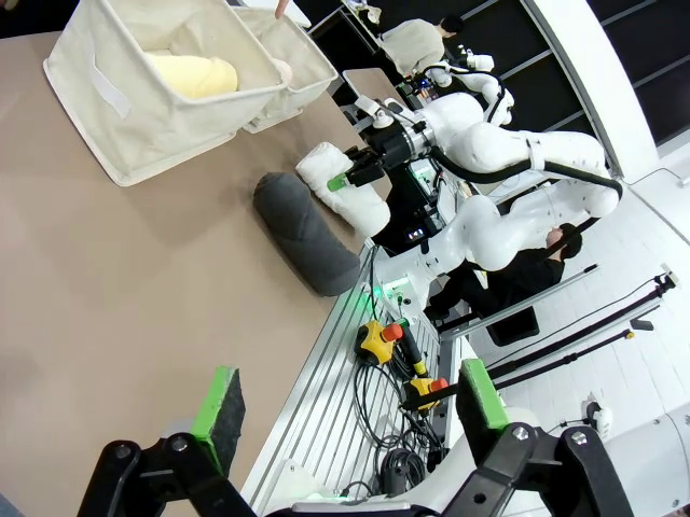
the gray rolled towel at (307, 233) physical width (millimeters) ... 78
the gray rolled towel at (307, 233) length estimate (millimeters) ... 210
the pale yellow towel at (196, 73) depth estimate (millimeters) ... 468
